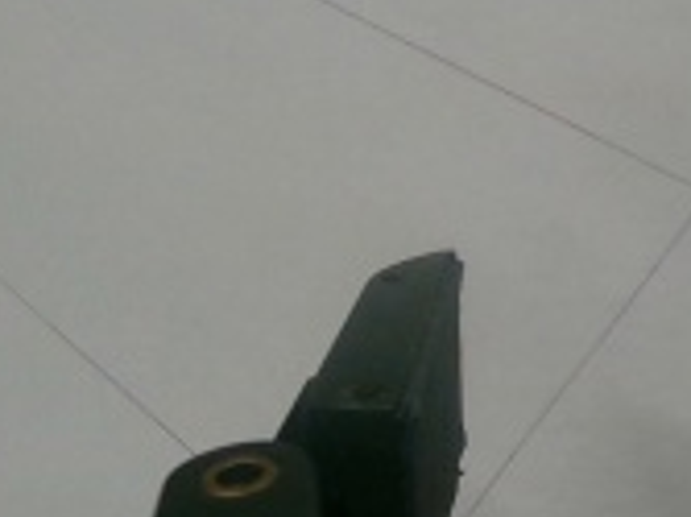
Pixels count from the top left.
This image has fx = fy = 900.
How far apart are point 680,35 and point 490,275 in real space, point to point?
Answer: 65 mm.
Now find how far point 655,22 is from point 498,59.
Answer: 34 mm.
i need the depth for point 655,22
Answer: 181 mm.
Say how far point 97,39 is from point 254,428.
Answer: 118 mm.
